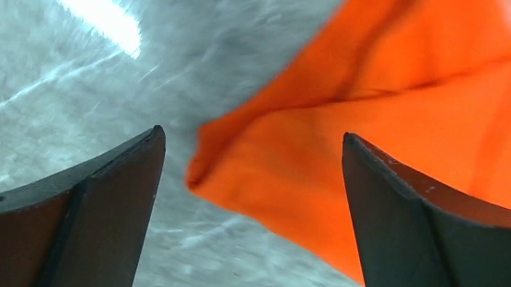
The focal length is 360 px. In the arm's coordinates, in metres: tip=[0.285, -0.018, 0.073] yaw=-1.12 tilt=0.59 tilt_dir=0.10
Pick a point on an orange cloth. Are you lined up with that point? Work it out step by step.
Orange cloth: at (424, 66)
Spot straight below the gripper: (234, 93)
Error right in the picture ≈ 0.104 m
Error up in the picture ≈ 0.017 m
Picture right, in the arm's axes = (cos(yaw), sin(yaw)) = (cos(-1.12), sin(-1.12)) = (0.436, -0.900)
Picture up, in the arm's axes = (-sin(yaw), cos(yaw)) = (0.900, 0.436)
Move = error right · picture right + error up · picture up = 0.104 · (0.436, -0.900) + 0.017 · (0.900, 0.436) = (0.061, -0.086) m
Target = tip + move = (0.285, -0.018) + (0.061, -0.086) = (0.346, -0.104) m
Length of the move = √(0.061² + (-0.086)²) = 0.105 m
Lined up (within 0.02 m)? 0.105 ≥ 0.02, so no
